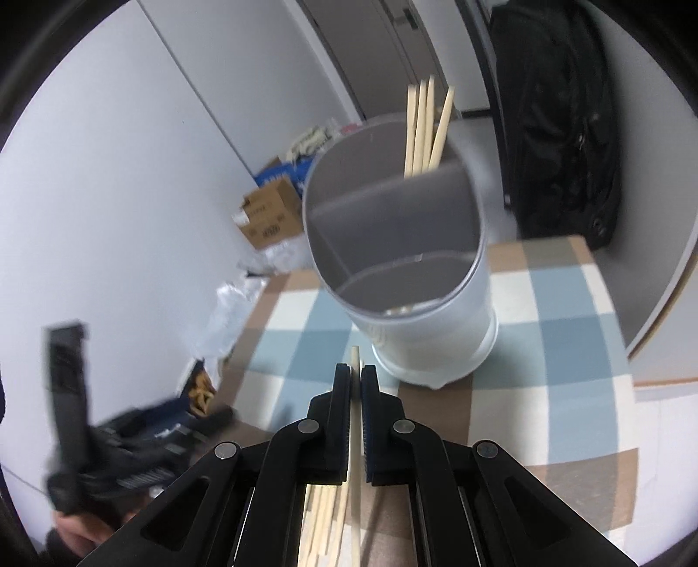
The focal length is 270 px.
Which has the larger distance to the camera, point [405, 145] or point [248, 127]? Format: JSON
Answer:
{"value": "point [248, 127]"}
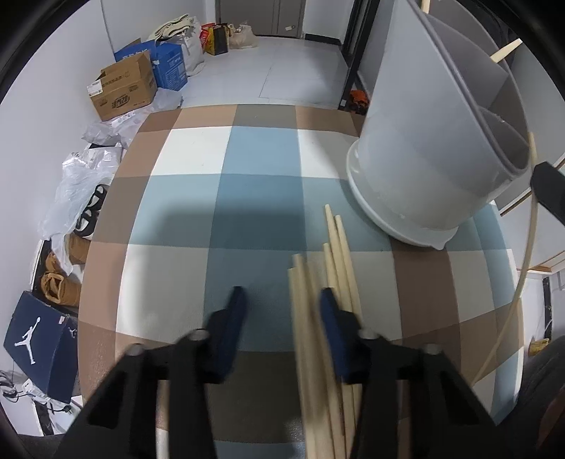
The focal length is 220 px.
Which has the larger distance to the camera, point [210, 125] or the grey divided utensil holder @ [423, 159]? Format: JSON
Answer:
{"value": "point [210, 125]"}
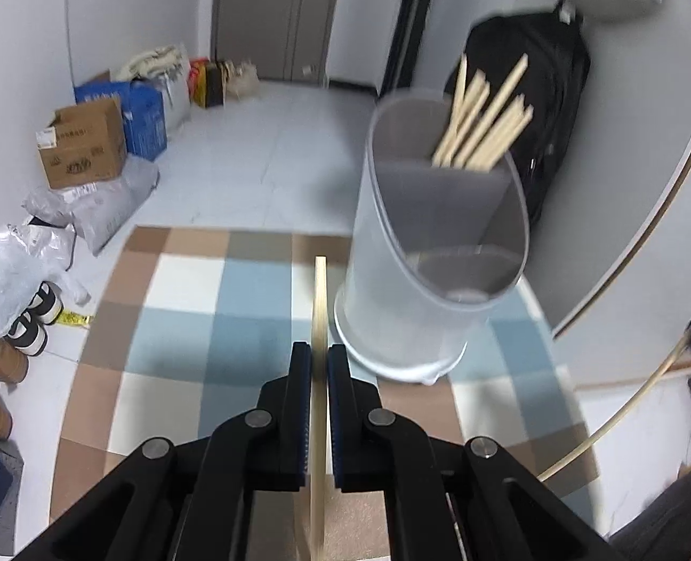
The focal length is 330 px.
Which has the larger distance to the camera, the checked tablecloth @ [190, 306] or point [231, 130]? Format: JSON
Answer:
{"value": "point [231, 130]"}
